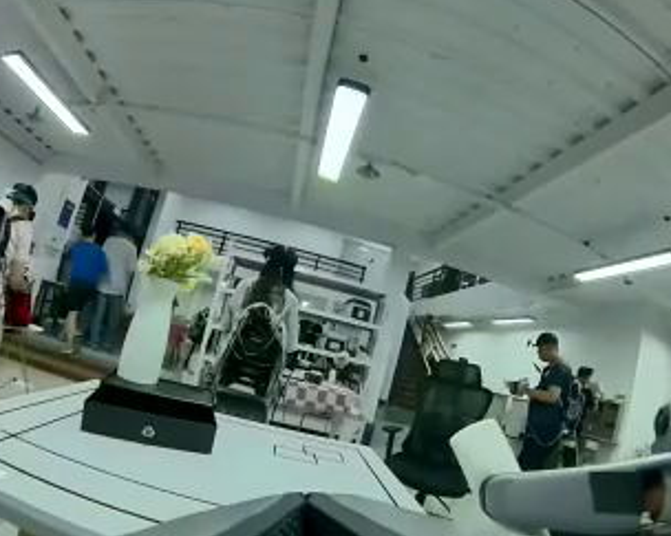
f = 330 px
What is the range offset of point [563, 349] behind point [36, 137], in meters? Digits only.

1.56

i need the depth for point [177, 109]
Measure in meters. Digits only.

2.98

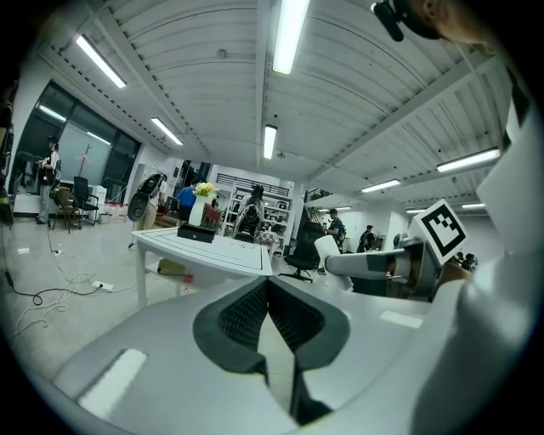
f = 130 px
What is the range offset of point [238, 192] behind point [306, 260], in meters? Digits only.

2.08

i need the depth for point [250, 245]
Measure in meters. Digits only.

1.07

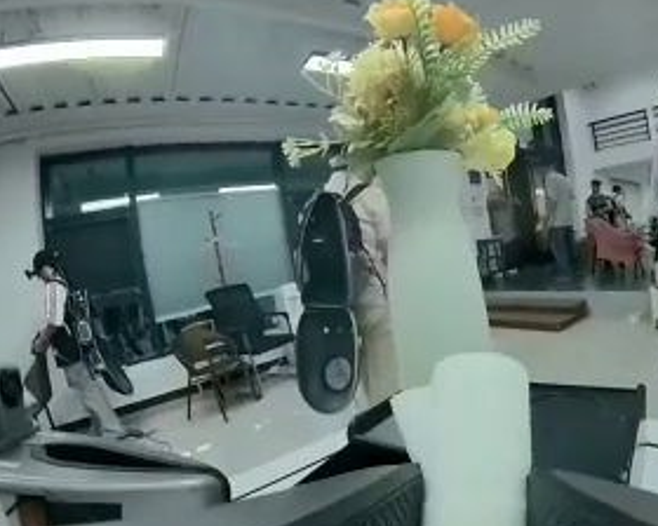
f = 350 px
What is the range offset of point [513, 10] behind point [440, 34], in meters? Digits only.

2.15

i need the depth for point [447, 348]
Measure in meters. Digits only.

0.28

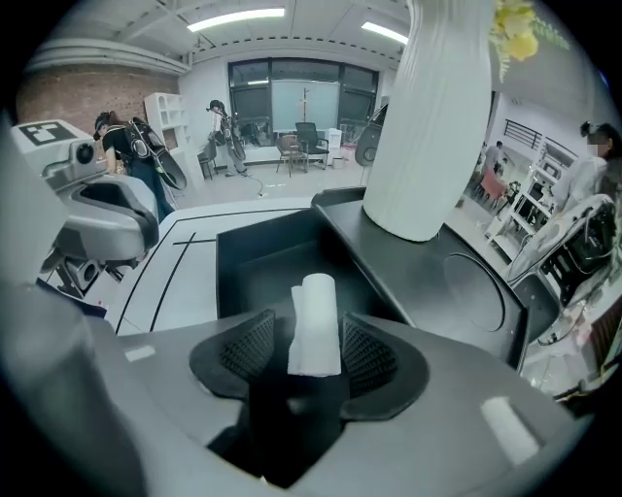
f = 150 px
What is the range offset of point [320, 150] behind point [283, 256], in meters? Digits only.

2.54

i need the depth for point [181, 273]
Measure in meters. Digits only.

0.17

